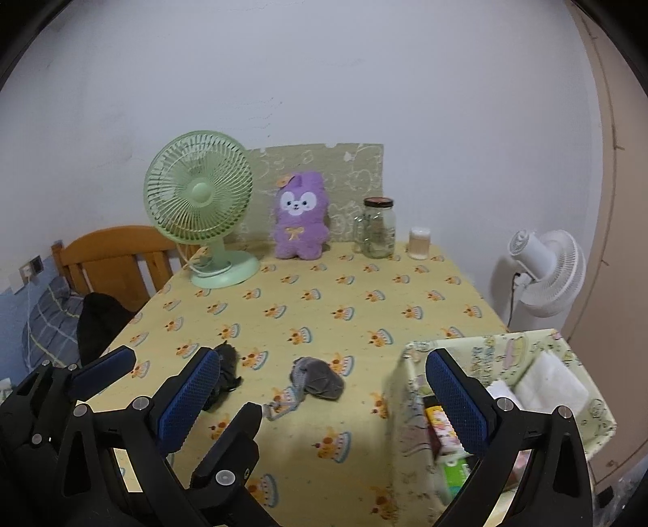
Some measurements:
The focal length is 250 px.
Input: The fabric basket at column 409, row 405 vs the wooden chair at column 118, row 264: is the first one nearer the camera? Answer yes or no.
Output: yes
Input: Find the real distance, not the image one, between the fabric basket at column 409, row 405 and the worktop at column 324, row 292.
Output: 33.1 cm
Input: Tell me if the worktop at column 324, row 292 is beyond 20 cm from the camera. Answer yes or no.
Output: yes
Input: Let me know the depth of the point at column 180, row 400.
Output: 6.9 cm
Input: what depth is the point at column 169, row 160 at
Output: 33.7 cm
